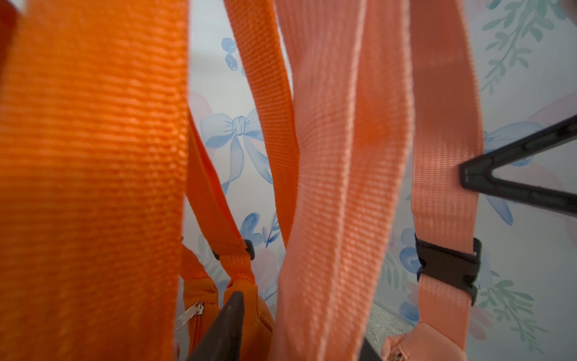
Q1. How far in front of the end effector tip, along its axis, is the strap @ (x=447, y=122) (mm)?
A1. Approximately 73 mm.

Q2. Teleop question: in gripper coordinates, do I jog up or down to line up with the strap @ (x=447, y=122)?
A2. Up.

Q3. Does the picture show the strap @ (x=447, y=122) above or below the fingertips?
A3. Above.

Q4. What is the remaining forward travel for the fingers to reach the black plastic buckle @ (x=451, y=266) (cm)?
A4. Approximately 5.5 cm.

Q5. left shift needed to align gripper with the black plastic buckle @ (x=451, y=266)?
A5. No.

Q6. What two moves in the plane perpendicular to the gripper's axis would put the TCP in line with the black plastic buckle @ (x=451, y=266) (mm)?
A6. 136 mm to the right / 41 mm down.

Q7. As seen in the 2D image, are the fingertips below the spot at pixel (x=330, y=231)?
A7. Yes.

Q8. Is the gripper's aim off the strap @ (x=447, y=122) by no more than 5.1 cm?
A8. No.

